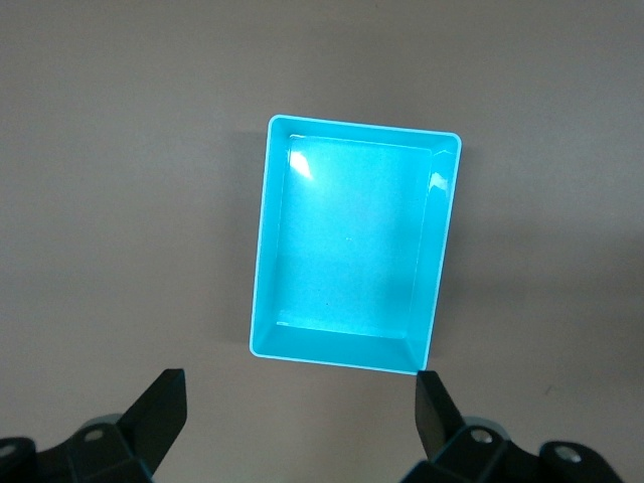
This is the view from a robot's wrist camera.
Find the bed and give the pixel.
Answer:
I'd need a view that shows the bed, and this one doesn't.
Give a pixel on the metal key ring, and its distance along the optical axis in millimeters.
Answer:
I can't tell, because I don't see any metal key ring.
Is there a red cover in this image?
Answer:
no
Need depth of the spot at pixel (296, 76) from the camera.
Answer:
The spot at pixel (296, 76) sits about 575 mm away.
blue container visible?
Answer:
yes
